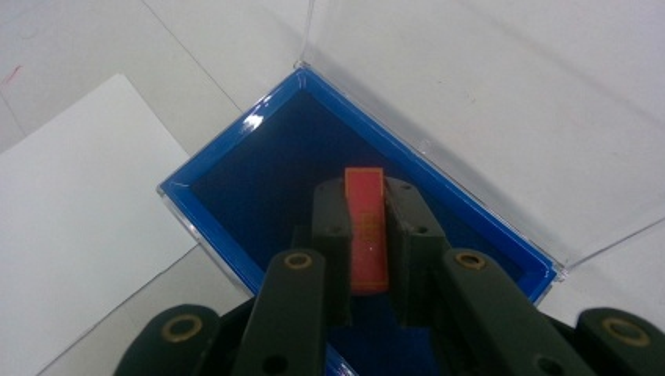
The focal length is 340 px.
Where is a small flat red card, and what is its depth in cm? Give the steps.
Pixel: (366, 227)
Opposite edges: (364, 167), (368, 293)
Size in the image = √((368 - 364)² + (293 - 167)²) = 126 px
Physical size ≈ 3.5 cm
Distance from the camera = focal length × physical size / size in the image = 340 × 3.5 / 126 = 9.4 cm
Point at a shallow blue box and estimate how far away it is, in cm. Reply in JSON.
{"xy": [259, 180], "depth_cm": 13.9}
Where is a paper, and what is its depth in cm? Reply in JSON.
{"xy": [71, 204], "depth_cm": 15.8}
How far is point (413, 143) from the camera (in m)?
0.158
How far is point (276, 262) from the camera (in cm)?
7.1
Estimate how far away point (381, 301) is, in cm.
12.0
